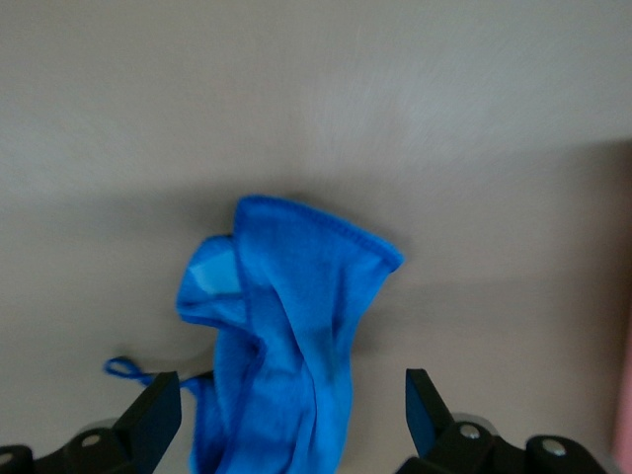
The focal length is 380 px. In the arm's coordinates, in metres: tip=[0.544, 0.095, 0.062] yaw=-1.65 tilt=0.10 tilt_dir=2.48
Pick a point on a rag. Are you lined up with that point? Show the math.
Rag: at (285, 335)
Spot straight below the gripper: (300, 340)
Gap right in the image: about -0.008 m
Gap up in the image: about 0.000 m
Image right, in the arm's axes = (cos(yaw), sin(yaw)) = (cos(-1.65), sin(-1.65)) = (-0.079, -0.997)
Image up, in the arm's axes = (-sin(yaw), cos(yaw)) = (0.997, -0.079)
Move = gap right * image right + gap up * image up = -0.008 * (-0.079, -0.997) + 0.000 * (0.997, -0.079) = (0.001, 0.008) m
New position = tip + move = (0.544, 0.095) + (0.001, 0.008) = (0.545, 0.103) m
Length of the move = sqrt(0.001^2 + 0.008^2) = 0.008 m
Lined up (within 0.02 m)? 0.008 < 0.02, so yes
